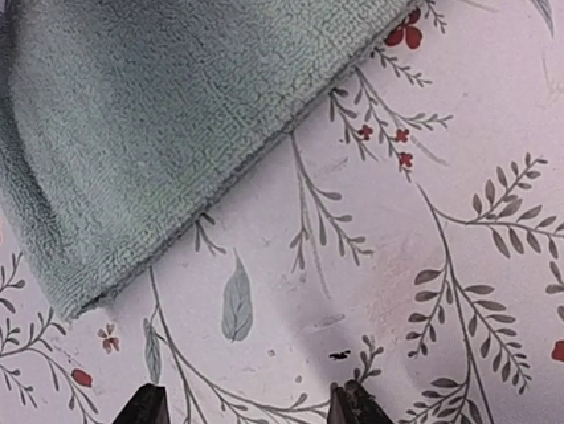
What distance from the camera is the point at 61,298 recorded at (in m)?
0.14

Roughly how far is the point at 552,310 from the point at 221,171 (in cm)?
9.8

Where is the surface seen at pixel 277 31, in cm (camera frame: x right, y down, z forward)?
(-0.1, -4.7, 11.1)

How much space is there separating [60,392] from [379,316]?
0.440 feet

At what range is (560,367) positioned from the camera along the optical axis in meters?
0.10

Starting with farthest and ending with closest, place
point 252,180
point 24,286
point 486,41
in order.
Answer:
point 24,286, point 252,180, point 486,41

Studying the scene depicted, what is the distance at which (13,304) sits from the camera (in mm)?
170

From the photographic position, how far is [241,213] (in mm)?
133

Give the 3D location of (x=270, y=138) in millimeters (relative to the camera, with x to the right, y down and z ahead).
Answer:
(-3, -19, 115)

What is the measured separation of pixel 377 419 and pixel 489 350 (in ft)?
0.17

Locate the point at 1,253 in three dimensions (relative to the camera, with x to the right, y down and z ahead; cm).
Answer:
(-12.2, 2.1, 17.1)

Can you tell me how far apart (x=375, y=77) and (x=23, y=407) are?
0.20 m

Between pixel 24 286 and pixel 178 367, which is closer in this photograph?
pixel 178 367

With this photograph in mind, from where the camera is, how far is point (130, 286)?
5.82 inches

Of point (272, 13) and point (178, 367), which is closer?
point (272, 13)

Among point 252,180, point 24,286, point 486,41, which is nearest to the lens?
point 486,41

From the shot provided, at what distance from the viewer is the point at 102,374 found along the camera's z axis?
15.4 cm

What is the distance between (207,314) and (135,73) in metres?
0.08

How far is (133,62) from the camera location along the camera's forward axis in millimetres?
128

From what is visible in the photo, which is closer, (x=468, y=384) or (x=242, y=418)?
(x=468, y=384)

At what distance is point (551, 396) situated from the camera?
0.11m

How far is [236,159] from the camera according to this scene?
0.12 m

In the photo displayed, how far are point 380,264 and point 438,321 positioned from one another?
0.90 inches
